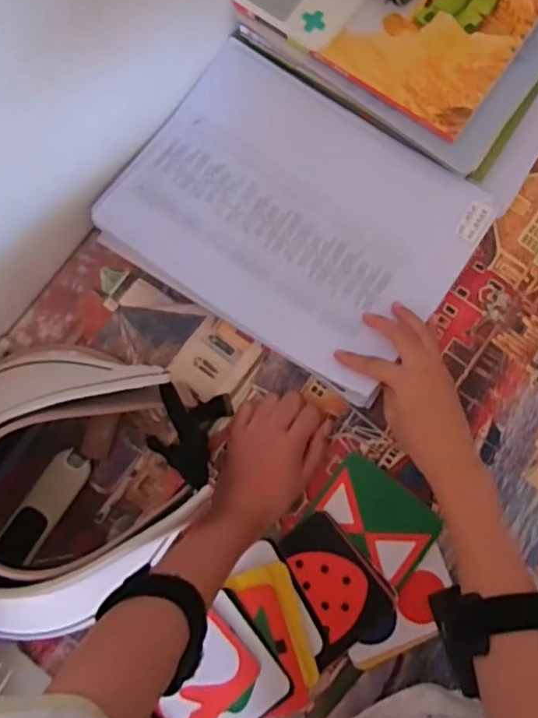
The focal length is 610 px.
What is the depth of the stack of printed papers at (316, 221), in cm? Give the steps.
Endpoints: (156, 133), (435, 311)
Actual size ≈ 29.6 cm
Size in the image = √((435 − 156)² + (311 − 133)²) = 331 px
Depth = focal length × actual size ÷ size in the image = 610 × 29.6 ÷ 331 = 54.5 cm
